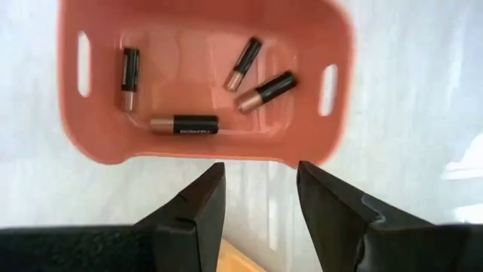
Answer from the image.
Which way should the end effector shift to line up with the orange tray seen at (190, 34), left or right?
Left, as far as I can tell.
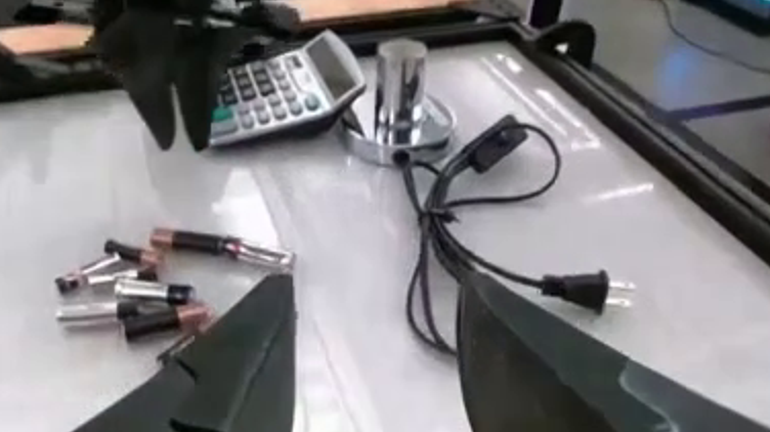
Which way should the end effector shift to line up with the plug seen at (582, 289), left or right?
Right, as far as I can tell.
